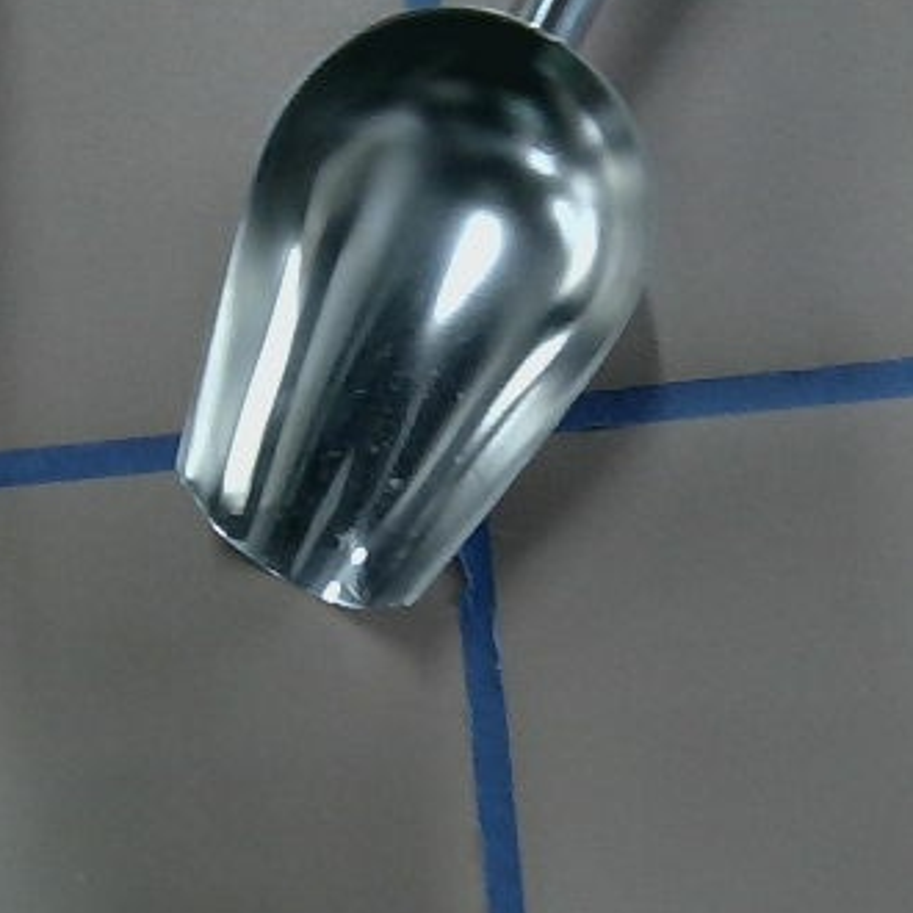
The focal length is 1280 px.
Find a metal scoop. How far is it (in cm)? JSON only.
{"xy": [435, 258], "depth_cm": 31.5}
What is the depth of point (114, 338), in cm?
35.2
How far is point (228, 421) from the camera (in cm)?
32.6
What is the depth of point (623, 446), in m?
0.335
